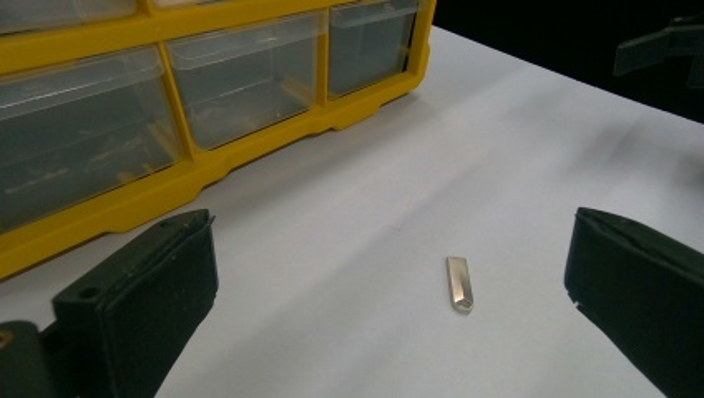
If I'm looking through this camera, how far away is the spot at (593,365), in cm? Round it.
About 19 cm
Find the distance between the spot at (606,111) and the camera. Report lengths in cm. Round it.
About 40 cm
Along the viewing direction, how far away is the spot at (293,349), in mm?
About 186 mm
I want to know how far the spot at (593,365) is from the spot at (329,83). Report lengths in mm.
About 268 mm
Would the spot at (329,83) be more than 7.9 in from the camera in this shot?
Yes
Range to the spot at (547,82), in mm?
About 451 mm
